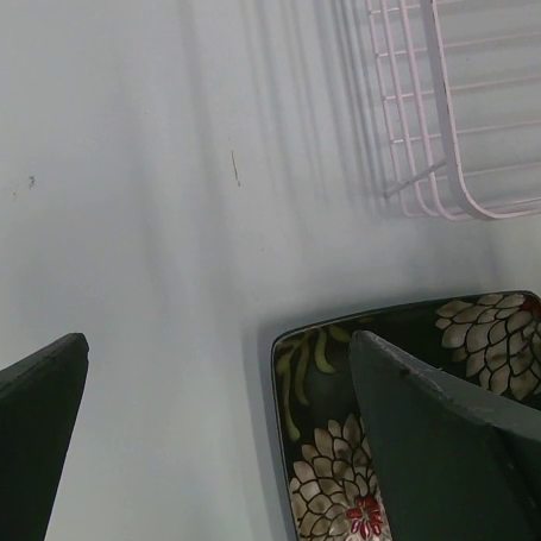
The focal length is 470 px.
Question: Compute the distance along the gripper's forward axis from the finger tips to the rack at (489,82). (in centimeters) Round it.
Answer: 25 cm from the fingertips.

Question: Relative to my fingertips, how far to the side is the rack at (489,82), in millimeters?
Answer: Best guess: 200 mm to the right.

